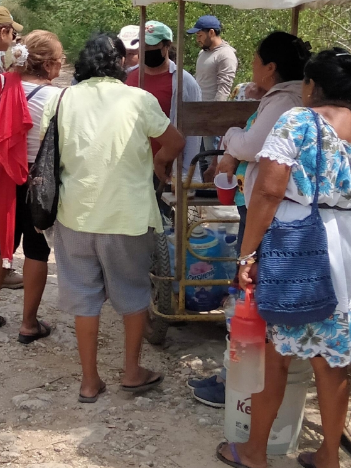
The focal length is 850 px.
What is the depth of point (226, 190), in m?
4.641
